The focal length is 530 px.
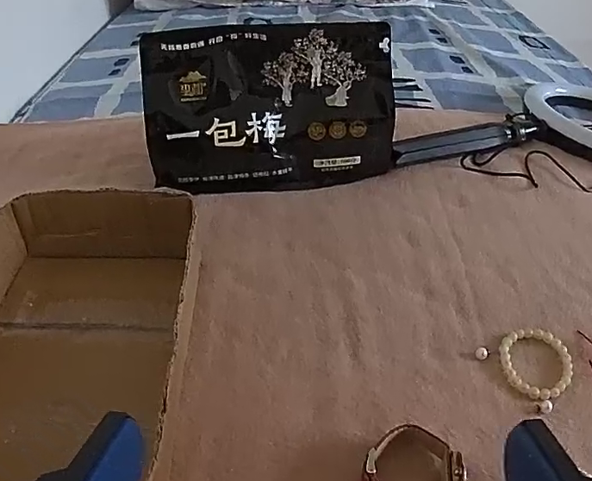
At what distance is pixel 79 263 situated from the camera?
411mm

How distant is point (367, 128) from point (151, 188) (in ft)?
0.71

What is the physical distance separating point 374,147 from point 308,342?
0.754ft

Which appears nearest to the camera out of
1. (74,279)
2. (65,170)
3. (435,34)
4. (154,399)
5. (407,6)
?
(154,399)

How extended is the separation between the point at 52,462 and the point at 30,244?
20.5 cm

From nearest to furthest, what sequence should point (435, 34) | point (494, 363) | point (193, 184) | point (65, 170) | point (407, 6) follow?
point (494, 363), point (193, 184), point (65, 170), point (435, 34), point (407, 6)

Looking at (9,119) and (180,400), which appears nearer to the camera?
(180,400)

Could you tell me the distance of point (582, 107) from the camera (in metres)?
0.72

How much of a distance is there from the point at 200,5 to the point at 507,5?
2.629ft

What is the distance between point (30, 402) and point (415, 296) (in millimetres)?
286

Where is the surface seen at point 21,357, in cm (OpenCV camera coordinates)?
(-19.5, 7.9, 33.5)

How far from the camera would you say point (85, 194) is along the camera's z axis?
39.0 centimetres

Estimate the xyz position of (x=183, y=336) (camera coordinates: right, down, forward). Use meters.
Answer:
(-0.067, 0.056, 0.304)

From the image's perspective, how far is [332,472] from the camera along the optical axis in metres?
0.28

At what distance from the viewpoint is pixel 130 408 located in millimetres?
307

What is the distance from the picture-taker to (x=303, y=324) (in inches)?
14.64

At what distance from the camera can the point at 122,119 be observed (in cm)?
60.9

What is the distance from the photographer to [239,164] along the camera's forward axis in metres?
0.49

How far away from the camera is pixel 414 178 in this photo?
1.722 ft

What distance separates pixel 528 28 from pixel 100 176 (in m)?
1.03

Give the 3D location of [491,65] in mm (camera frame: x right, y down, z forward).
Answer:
(336, -311, 849)

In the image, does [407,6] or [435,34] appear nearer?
[435,34]

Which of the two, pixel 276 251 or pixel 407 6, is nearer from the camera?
pixel 276 251
